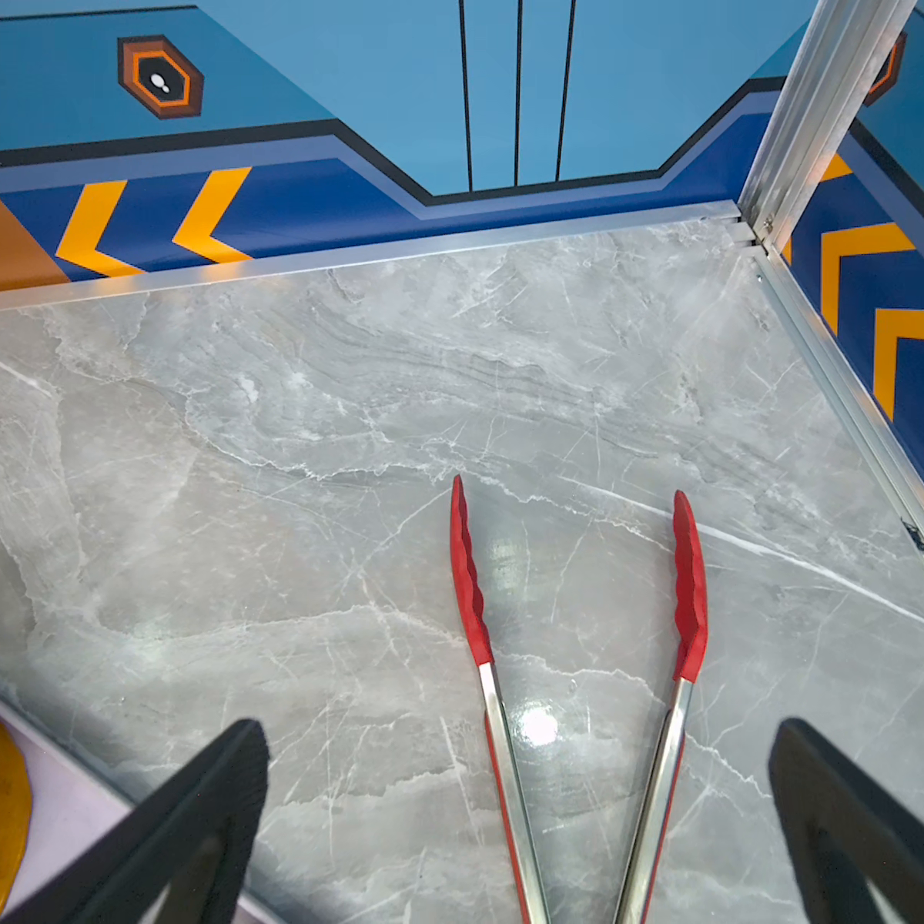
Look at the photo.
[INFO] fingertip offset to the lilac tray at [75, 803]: 197 mm to the left, 144 mm down, 75 mm forward
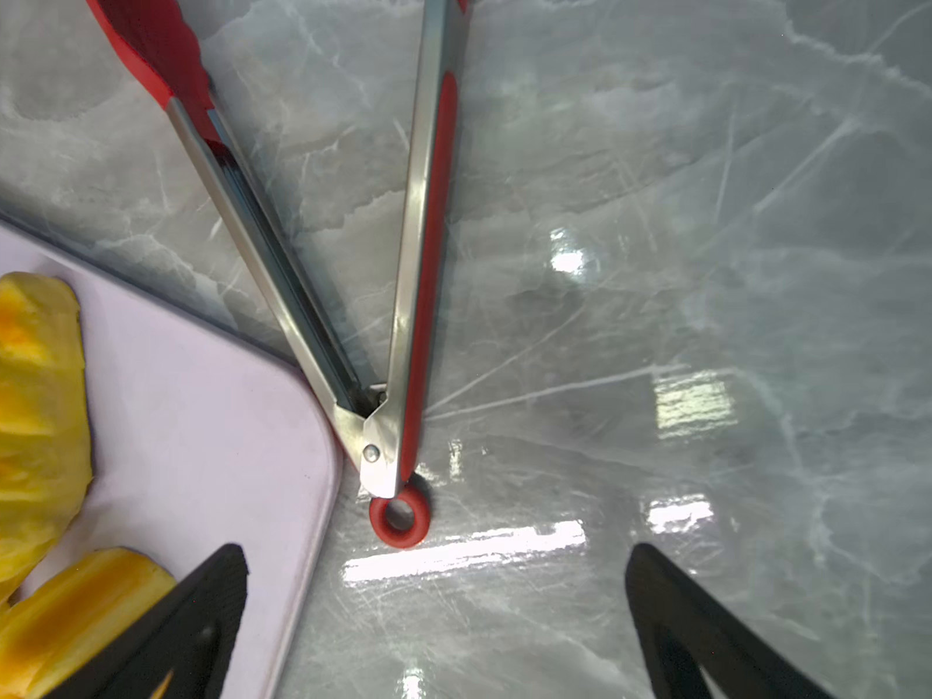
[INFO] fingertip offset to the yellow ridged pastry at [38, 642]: 148 mm to the left, 70 mm down, 19 mm forward
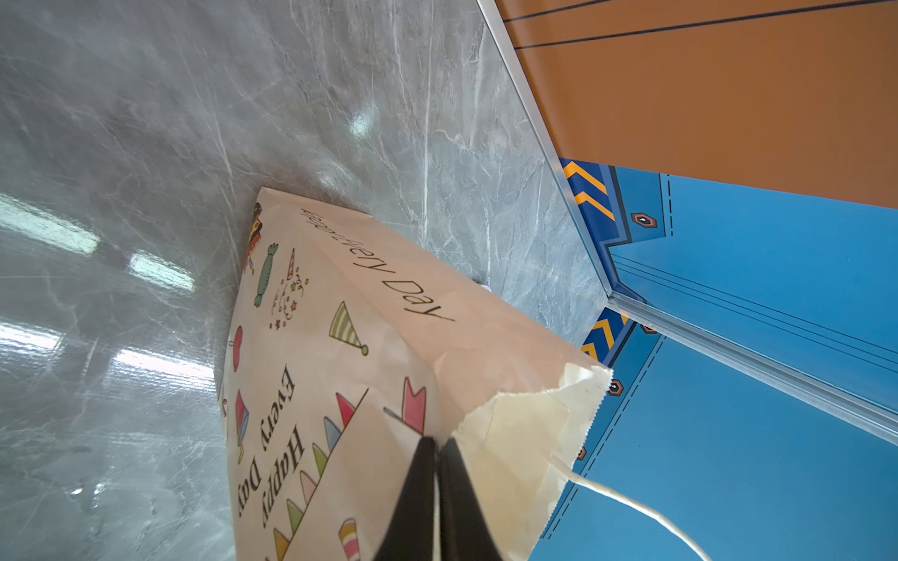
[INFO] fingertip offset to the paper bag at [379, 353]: 21 mm to the left, 15 mm up, 24 mm forward
